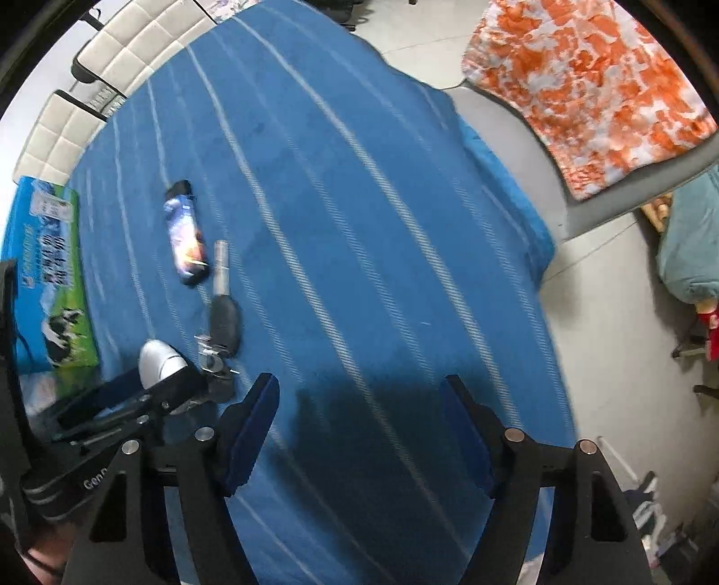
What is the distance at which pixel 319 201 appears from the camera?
153 mm

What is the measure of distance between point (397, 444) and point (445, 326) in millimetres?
73

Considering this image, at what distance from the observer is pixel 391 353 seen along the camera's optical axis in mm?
147

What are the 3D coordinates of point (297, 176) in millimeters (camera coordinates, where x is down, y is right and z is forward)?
(-80, -36, 155)

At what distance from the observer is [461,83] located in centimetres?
40.8

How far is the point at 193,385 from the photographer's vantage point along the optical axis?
13.2cm

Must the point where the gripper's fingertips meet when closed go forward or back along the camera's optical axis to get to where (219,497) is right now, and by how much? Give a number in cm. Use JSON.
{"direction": "back", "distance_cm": 7.8}

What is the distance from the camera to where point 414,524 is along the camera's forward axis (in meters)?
0.143

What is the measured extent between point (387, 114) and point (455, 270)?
0.109m

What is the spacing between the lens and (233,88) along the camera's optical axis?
0.165m

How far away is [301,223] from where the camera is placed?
155 millimetres

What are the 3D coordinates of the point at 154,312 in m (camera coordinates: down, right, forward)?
(0.005, -0.158, 0.175)

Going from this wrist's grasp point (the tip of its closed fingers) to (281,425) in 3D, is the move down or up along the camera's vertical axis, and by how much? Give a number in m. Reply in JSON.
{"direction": "down", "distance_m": 0.039}

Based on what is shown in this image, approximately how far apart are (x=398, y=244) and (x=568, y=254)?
93.2 centimetres

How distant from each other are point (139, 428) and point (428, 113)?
0.236 m

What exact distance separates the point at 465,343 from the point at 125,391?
227 mm

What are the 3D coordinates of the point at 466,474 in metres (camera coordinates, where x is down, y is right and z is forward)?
(0.104, 0.068, 0.139)

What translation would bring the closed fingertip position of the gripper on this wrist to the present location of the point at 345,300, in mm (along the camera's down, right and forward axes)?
(-39, -7, 21)

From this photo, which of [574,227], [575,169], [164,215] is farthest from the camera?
[574,227]

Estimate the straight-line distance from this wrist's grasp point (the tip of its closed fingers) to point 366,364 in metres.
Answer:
0.021

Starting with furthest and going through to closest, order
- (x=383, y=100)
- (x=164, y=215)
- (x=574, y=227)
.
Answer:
1. (x=574, y=227)
2. (x=164, y=215)
3. (x=383, y=100)

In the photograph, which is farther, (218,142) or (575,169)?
(575,169)

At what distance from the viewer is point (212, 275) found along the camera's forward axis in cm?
16.5

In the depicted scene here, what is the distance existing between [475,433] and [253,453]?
0.073 m

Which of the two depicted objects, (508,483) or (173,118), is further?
(173,118)

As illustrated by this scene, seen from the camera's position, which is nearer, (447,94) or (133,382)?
(133,382)

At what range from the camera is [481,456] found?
6.9cm
